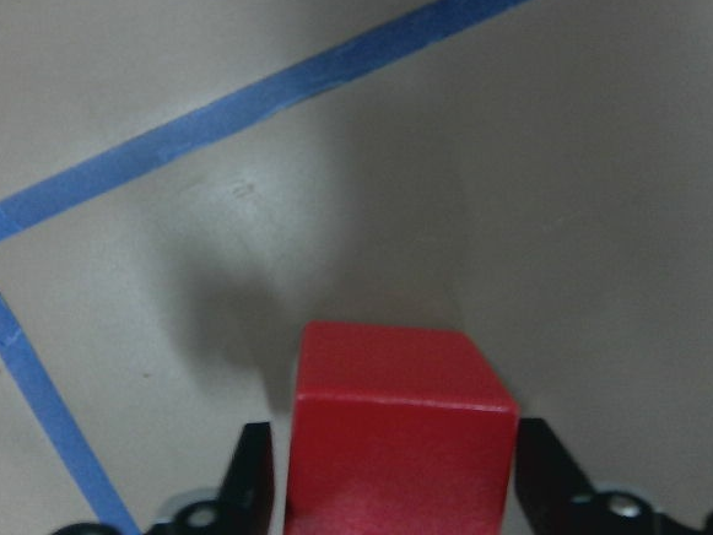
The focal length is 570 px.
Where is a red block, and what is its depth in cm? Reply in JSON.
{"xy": [406, 417], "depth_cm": 12.1}
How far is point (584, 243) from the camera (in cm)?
16.7
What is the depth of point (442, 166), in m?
0.161
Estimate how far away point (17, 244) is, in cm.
16.1
